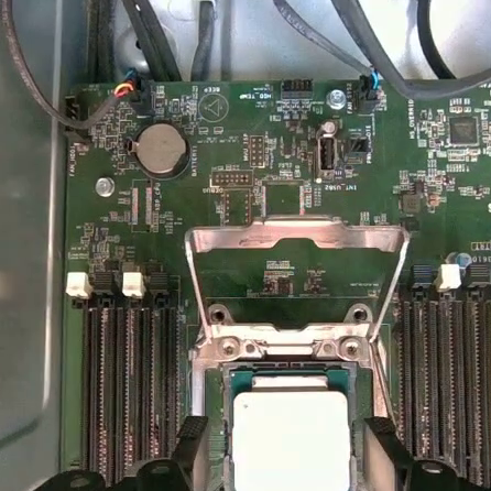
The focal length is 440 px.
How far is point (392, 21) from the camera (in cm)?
19.3
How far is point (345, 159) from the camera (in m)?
0.175
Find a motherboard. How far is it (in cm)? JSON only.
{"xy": [350, 251], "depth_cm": 17.9}
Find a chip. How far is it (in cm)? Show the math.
Position in the image: (464, 126)
Endpoints: (449, 131), (478, 131)
Apparent size = 478 - 449 = 29 px
Real size: about 1.2 cm
Depth = focal length * real size / apparent size = 440 * 1.2 / 29 = 18.2 cm
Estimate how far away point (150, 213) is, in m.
0.177
